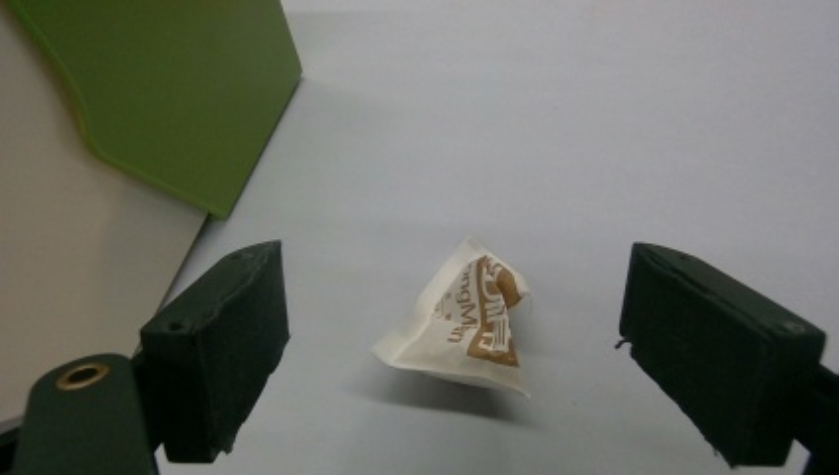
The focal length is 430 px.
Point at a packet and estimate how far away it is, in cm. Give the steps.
Location: (452, 343)
Endpoints: (444, 377), (525, 283)
Size in the image = √((525 − 444)² + (377 − 283)²) = 124 px
Real size ≈ 3.9 cm
Distance from the camera = focal length × real size / size in the image = 430 × 3.9 / 124 = 13.5 cm
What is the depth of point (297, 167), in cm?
21.3
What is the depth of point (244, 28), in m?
0.20
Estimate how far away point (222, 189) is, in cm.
18.8
